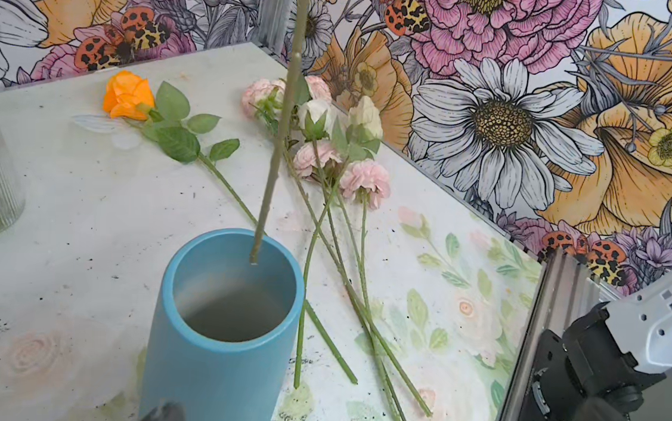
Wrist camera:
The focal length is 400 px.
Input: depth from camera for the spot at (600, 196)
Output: about 63.5 cm
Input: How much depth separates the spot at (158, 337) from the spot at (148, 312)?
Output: about 21.1 cm
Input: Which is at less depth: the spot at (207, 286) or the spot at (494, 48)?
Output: the spot at (207, 286)
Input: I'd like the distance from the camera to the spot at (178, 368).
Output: about 21.1 cm
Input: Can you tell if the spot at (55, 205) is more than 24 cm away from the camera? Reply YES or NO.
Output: YES
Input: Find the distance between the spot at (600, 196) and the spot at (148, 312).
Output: about 67.8 cm
